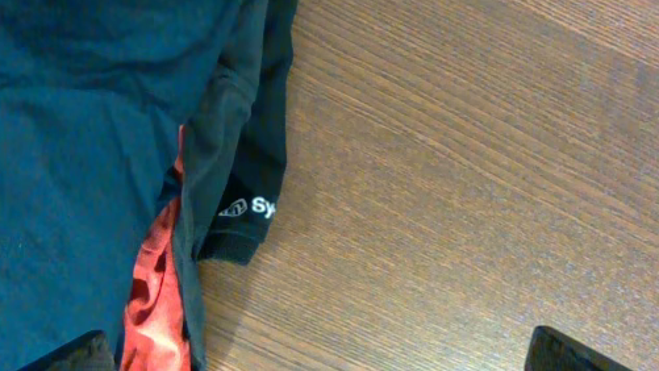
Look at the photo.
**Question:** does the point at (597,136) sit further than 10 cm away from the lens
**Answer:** Yes.

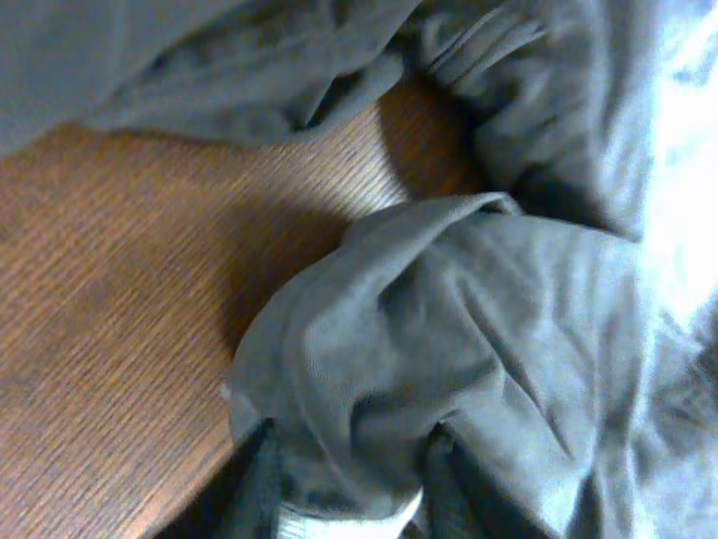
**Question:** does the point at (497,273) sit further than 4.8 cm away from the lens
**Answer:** Yes.

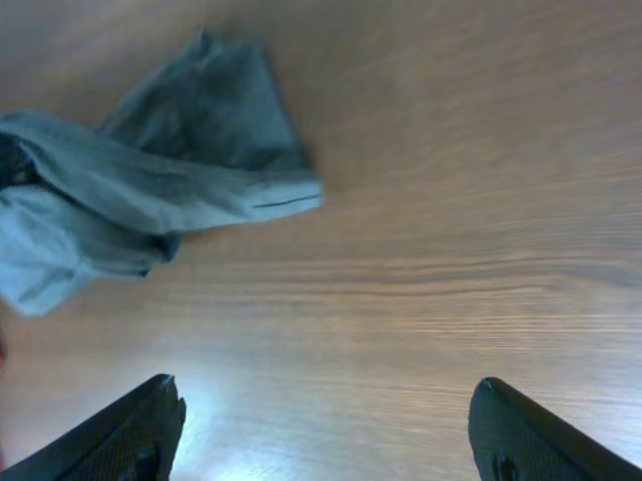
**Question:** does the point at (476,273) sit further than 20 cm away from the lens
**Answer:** Yes.

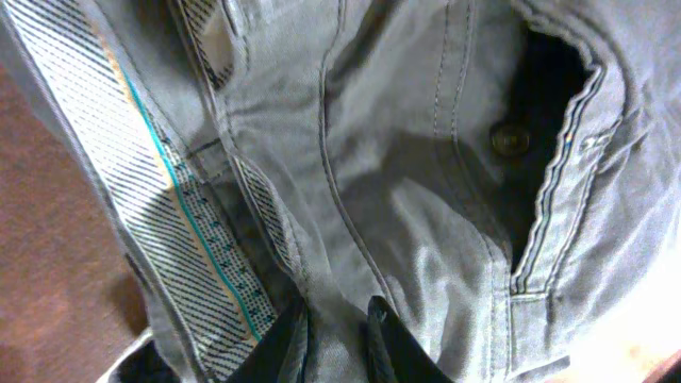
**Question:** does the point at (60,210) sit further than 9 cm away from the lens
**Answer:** Yes.

